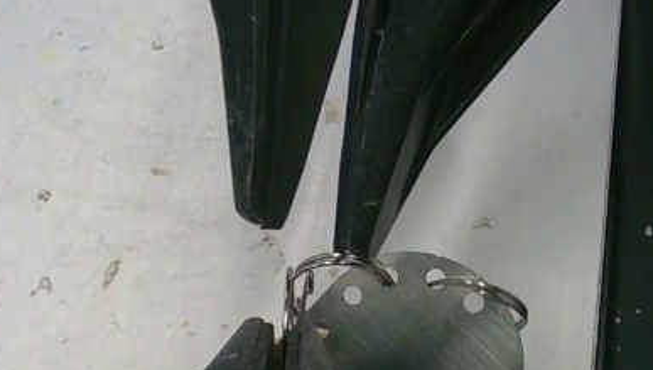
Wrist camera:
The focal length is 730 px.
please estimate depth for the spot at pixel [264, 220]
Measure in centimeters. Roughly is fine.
It's about 15 cm away.
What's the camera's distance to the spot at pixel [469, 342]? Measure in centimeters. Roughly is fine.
I'd say 14 cm.
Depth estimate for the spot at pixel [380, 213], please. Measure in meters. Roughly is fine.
The camera is 0.14 m from the spot at pixel [380, 213].
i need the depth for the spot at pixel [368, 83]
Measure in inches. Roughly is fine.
5 in from the camera.
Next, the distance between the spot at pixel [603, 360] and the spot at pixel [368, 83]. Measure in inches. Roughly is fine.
approx 5 in
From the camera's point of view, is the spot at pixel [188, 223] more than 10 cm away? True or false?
true
